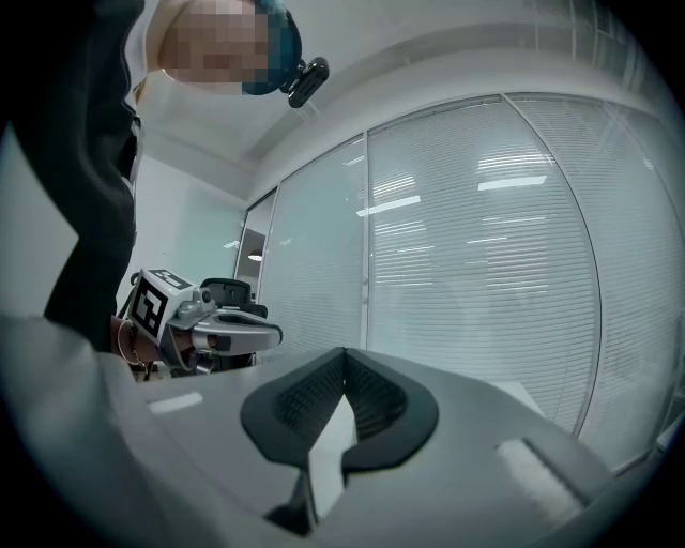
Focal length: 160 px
Query: Depth-wise, how much farther is pixel (245, 242) than pixel (292, 284)? (Unit: m) Just the number.
Result: 0.939
Query: Depth-wise, how much farther is pixel (375, 215) than pixel (456, 198)? (Unit: m) Just the number.
Result: 0.231
Query: Depth-wise, how much farther is pixel (206, 239) than pixel (290, 299)? (Unit: m) Just the number.
Result: 0.615
Query: How far is pixel (290, 299) located from pixel (206, 239)? (Unit: m) Just the number.
Result: 1.700
Query: what is distance of pixel (447, 231) to the camera
(Unit: m) Just the number.
Result: 0.658
